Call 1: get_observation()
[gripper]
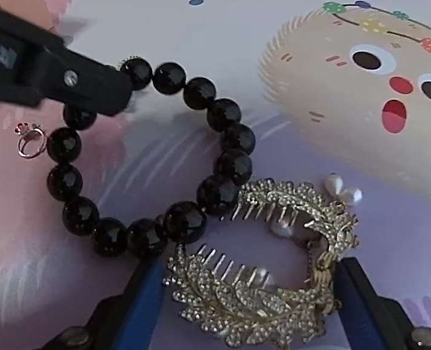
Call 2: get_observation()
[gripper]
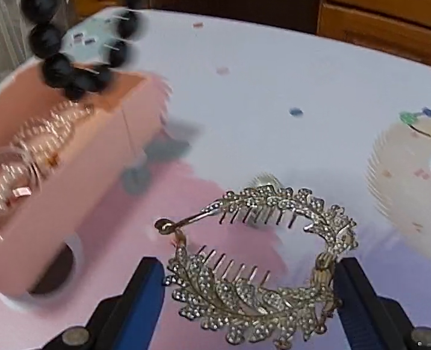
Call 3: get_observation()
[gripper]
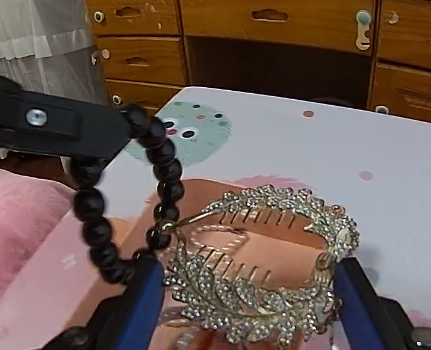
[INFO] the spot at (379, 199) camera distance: 12 inches
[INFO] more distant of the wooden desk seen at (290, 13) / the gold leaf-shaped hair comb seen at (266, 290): The wooden desk
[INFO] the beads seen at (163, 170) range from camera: 6 inches
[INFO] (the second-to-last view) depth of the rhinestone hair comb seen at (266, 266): 8 inches
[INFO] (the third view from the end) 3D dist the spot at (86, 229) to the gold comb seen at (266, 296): 3 inches
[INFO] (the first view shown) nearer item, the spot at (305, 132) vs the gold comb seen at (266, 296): The gold comb seen at (266, 296)
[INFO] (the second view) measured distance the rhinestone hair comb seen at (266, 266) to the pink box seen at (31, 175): 7 inches
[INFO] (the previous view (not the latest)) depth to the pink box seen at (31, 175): 9 inches
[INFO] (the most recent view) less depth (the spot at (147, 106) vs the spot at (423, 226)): The spot at (423, 226)
